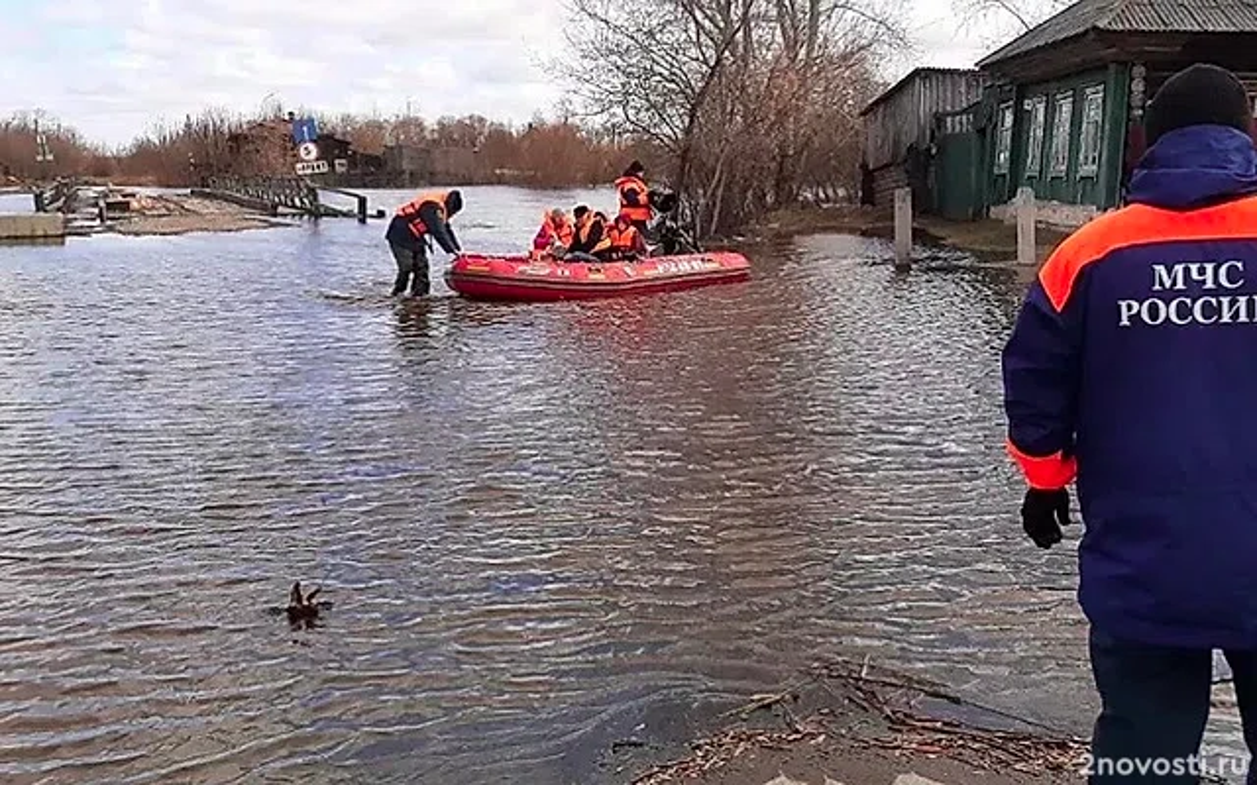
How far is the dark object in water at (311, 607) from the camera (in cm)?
590.6
